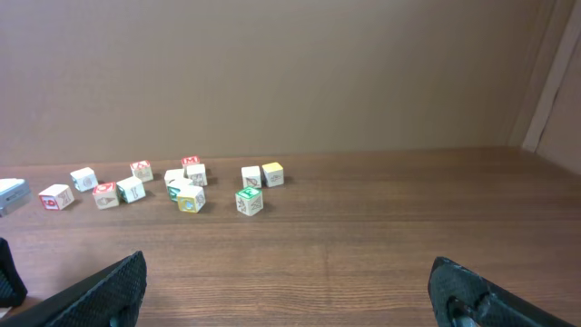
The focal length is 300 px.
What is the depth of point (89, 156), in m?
0.629
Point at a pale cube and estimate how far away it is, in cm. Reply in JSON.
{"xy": [191, 195], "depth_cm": 44.2}
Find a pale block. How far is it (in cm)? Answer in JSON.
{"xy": [57, 198], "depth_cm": 46.1}
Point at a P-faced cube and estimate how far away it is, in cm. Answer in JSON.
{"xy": [83, 176], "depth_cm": 51.2}
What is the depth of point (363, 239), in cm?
38.8
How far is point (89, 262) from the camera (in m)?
0.359
